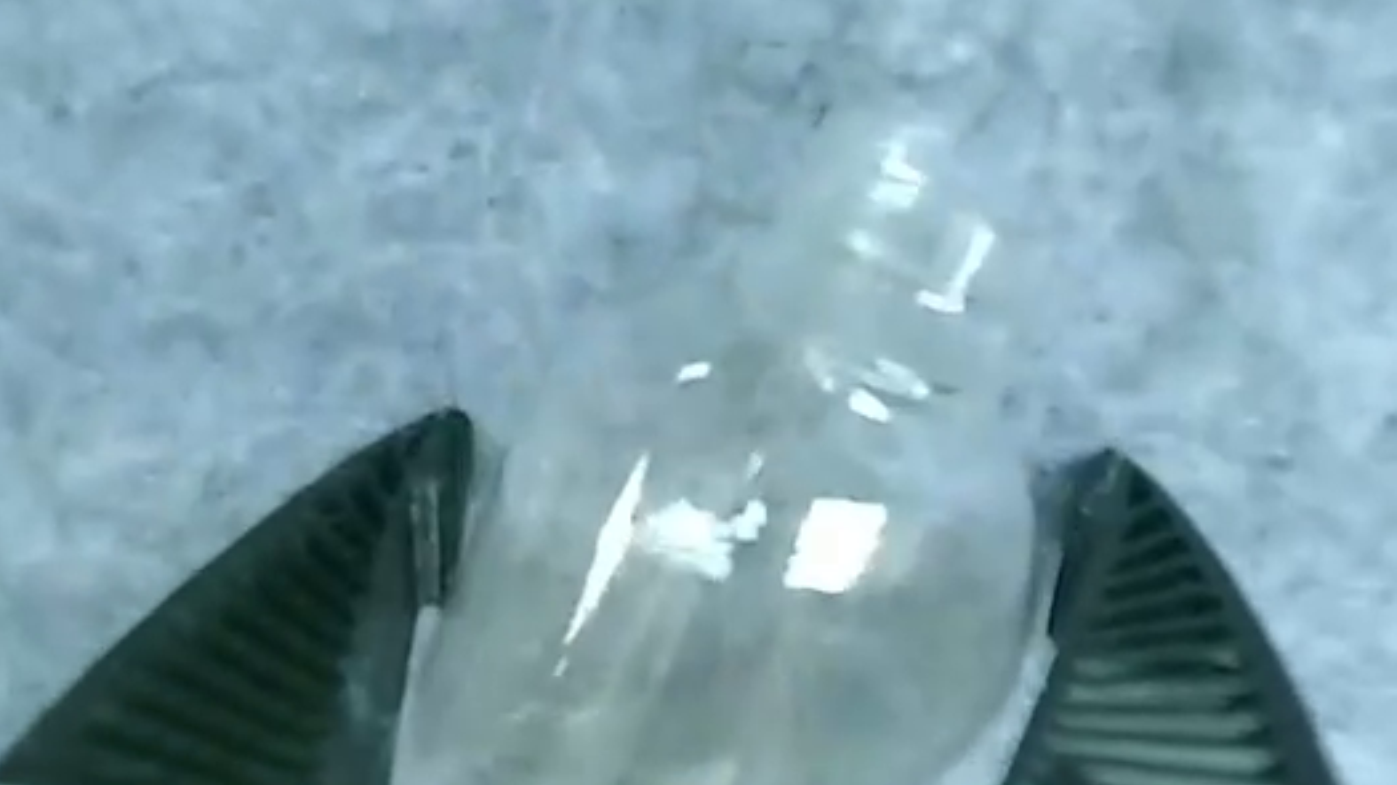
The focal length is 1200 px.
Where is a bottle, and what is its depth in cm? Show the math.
Location: (738, 616)
Endpoints: (493, 496), (1028, 496)
Size in pixels = 1028 − 493 = 535 px
Physical size ≈ 4.9 cm
Distance from the camera = focal length × physical size / size in pixels = 1200 × 4.9 / 535 = 11.0 cm
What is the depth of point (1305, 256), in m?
0.102
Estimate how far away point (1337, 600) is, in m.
0.118
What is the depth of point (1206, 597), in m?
0.092
